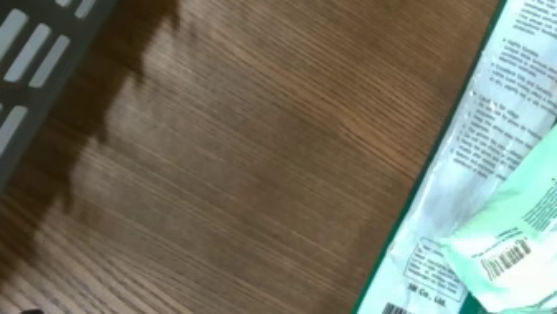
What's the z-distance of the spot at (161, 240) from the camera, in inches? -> 11.6 in
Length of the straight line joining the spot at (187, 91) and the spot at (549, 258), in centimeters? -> 20.0 cm
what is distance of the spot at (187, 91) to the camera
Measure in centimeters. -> 29.6 cm
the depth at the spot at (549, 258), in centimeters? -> 23.3 cm
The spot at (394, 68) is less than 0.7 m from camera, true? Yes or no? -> yes
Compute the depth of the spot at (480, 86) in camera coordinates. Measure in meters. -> 0.268 m
